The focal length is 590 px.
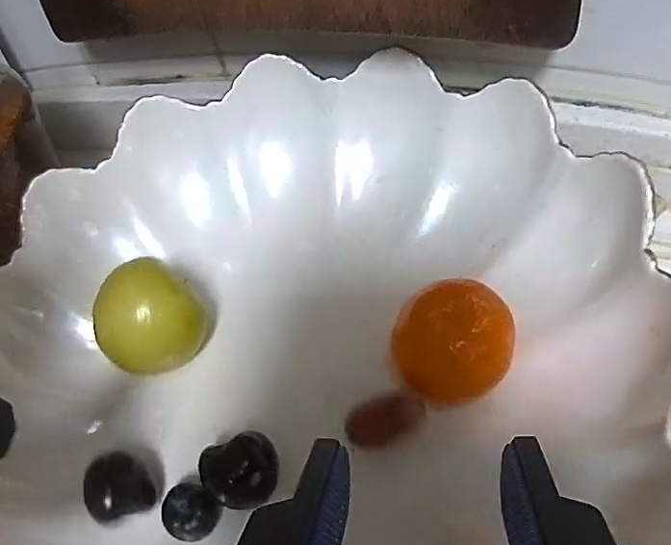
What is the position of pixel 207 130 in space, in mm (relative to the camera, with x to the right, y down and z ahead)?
(-62, -67, 272)

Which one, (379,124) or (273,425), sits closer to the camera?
(273,425)

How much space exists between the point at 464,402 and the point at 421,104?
13.1cm

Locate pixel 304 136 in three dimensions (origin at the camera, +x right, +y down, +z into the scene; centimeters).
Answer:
(-1.5, -6.4, 27.5)

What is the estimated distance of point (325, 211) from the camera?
27.8cm

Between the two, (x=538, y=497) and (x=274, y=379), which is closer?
(x=538, y=497)

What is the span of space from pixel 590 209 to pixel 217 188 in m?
0.168

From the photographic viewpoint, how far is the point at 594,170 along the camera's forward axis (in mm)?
200

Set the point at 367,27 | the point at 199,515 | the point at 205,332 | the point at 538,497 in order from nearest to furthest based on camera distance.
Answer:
the point at 538,497, the point at 199,515, the point at 367,27, the point at 205,332

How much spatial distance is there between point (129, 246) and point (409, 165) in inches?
5.36

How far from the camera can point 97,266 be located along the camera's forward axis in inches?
10.36

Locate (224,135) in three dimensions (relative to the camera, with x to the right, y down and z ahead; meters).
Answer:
(-0.053, -0.064, 0.274)

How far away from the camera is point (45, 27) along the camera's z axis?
0.324 meters

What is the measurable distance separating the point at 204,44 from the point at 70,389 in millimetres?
189

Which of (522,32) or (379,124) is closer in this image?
(522,32)

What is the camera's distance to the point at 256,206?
0.919 ft

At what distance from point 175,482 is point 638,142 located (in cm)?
24.7

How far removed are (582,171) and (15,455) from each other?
0.246m

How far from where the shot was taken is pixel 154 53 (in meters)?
0.321

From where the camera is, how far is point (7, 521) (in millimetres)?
181

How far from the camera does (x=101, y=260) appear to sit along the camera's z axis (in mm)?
264

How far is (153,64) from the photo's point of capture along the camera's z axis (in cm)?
32.8

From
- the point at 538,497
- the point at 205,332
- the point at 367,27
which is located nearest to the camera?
the point at 538,497
